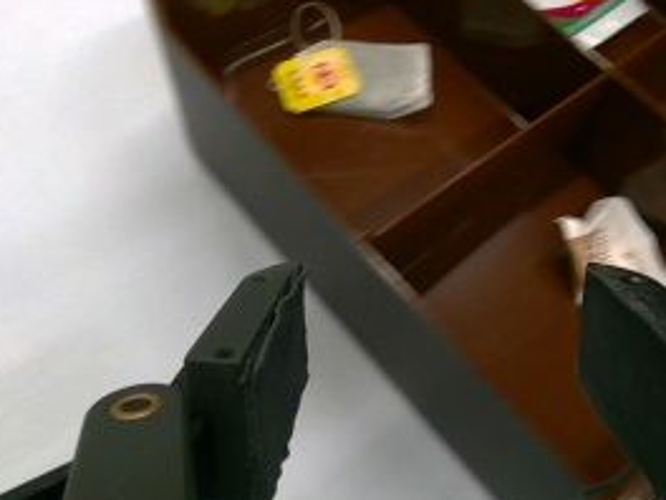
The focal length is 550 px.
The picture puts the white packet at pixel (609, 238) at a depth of 21.2 centimeters.
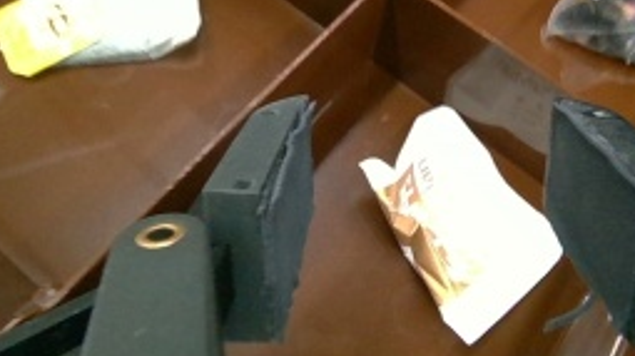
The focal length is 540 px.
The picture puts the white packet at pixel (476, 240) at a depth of 16.2 centimeters.
